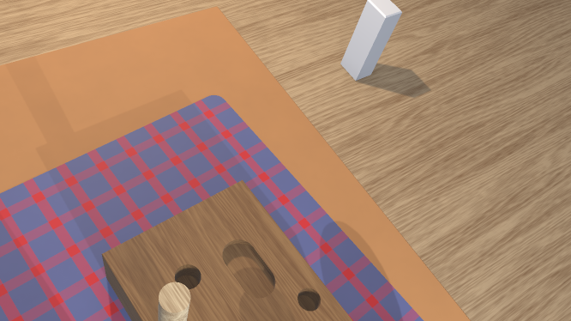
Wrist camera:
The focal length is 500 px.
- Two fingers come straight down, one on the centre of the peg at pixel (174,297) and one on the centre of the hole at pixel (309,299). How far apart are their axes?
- 125 mm
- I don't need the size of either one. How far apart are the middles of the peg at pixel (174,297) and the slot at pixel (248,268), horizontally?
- 86 mm
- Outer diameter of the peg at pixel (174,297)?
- 23 mm
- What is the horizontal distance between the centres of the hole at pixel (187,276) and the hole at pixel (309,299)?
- 112 mm
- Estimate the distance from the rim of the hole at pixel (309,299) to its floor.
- 20 mm
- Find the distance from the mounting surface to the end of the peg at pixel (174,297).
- 68 mm
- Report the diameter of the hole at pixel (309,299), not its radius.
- 22 mm
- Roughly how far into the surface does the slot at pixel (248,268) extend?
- 8 mm
